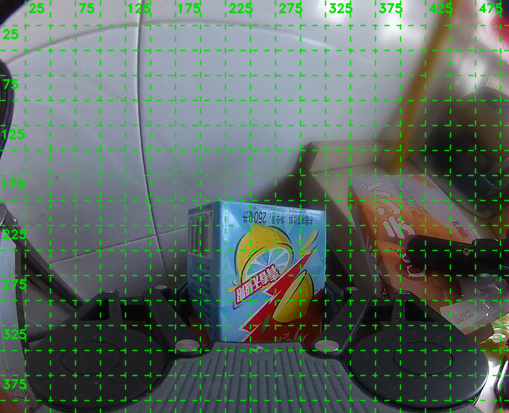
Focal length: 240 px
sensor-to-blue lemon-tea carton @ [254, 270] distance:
9.1 centimeters
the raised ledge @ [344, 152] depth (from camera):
30.8 centimeters
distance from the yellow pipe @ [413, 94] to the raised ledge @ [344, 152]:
16.9 centimeters
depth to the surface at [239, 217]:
8.9 centimeters
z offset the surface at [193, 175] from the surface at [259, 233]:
14.8 centimeters
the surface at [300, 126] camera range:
25.4 centimeters
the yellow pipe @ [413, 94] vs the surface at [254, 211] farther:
the yellow pipe @ [413, 94]
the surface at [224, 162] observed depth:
24.9 centimeters
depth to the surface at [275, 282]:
9.6 centimeters
